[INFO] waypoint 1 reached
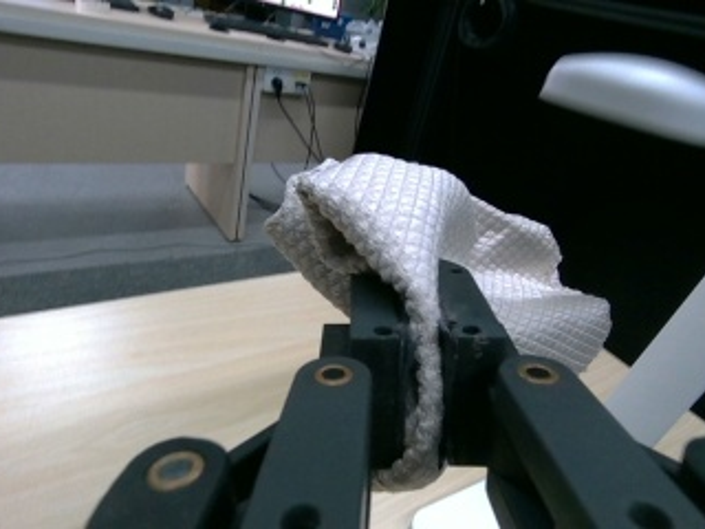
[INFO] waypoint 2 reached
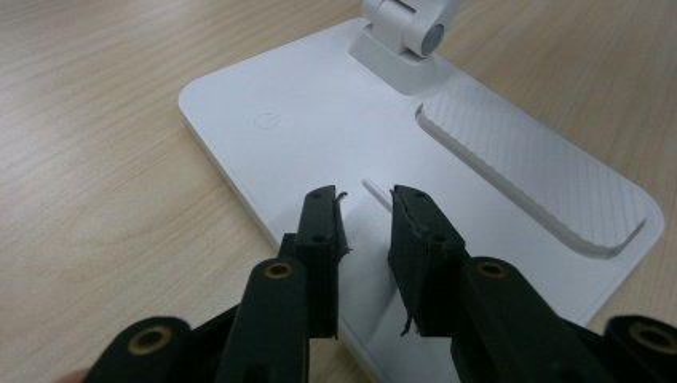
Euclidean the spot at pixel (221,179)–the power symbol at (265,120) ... 0.031 m
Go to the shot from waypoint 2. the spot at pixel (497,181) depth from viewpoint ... 0.127 m
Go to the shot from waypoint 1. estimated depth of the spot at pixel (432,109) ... 1.519 m
